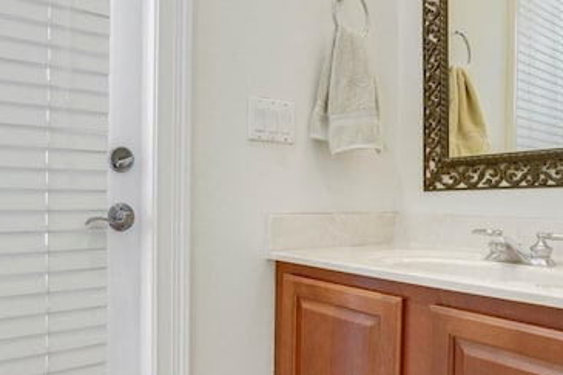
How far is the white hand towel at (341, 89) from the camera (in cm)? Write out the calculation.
Edges: (341, 25), (346, 151)
Actual span: about 38.2 cm
Apparent span = sqrt((346 - 341)^2 + (151 - 25)^2) = 126 px
Focal length: about 440 px
Depth = focal length * actual span / apparent span = 440 * 38.2 / 126 = 133.4 cm
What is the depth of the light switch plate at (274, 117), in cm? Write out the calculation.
Edges: (247, 120), (295, 120)
Actual span: about 13.8 cm
Apparent span = 295 - 247 = 48 px
Depth = focal length * actual span / apparent span = 440 * 13.8 / 48 = 126.5 cm
